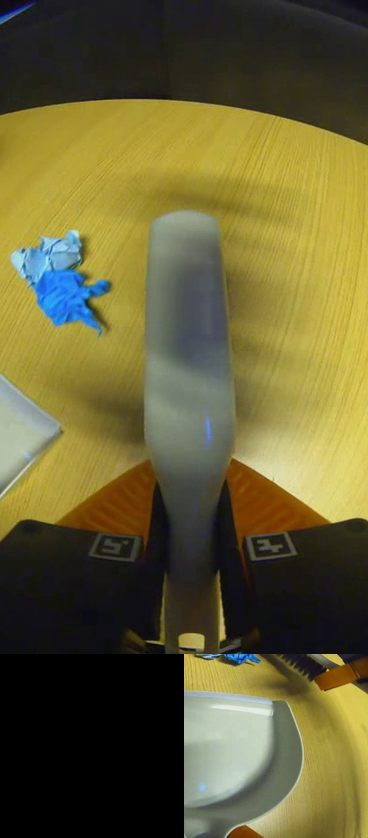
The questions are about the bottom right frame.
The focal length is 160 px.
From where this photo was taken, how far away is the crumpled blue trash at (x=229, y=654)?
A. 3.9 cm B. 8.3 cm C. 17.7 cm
C.
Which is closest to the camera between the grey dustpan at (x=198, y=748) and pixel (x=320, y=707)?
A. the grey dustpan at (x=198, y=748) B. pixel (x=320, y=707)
A.
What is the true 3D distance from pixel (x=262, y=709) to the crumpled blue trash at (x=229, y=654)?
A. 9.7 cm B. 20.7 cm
A.
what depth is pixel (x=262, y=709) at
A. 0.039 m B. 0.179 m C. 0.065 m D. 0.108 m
B.
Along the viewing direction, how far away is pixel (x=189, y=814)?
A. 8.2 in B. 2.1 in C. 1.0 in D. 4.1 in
D.
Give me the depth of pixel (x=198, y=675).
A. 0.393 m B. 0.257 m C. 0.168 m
C.
